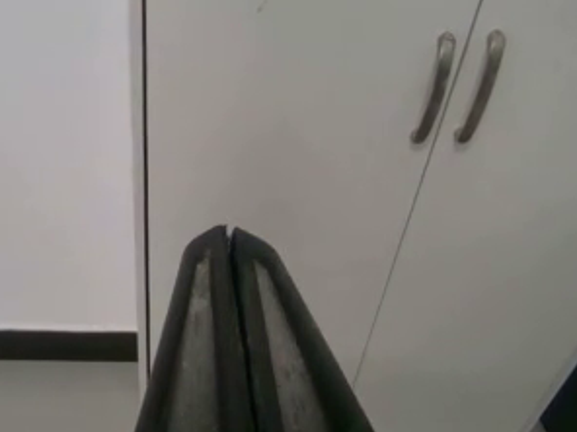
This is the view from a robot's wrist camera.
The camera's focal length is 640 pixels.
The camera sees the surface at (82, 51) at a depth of 74 cm.
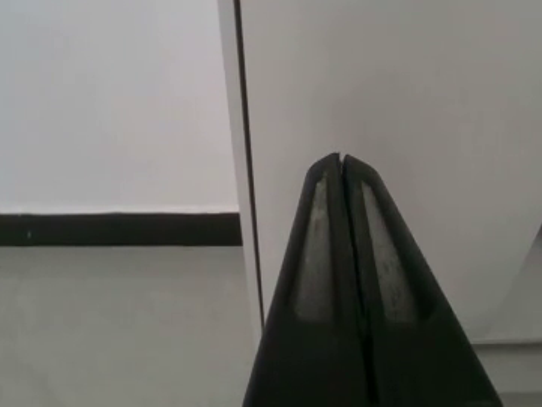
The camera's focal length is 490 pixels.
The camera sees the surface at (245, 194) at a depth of 35 cm.
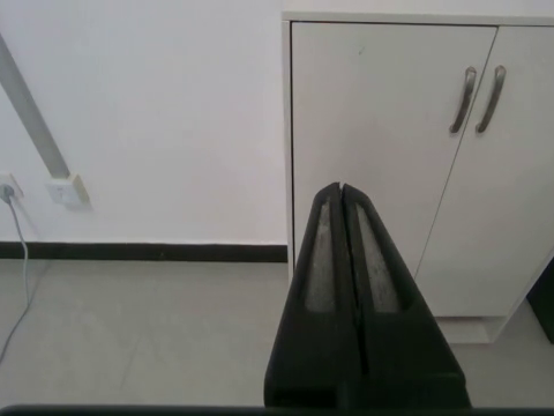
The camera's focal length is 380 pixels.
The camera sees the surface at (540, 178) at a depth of 55 cm.
